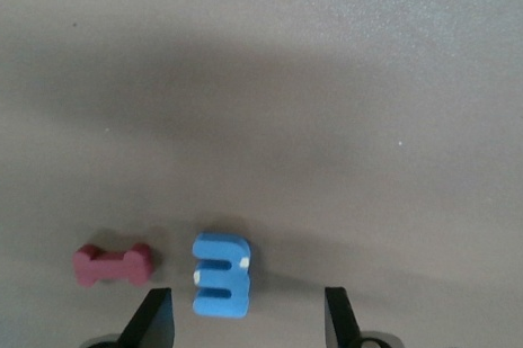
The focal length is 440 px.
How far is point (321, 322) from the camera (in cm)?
19.5
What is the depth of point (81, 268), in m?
0.186
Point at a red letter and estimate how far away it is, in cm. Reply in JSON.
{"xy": [112, 265], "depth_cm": 18.5}
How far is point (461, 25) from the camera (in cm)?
15.9
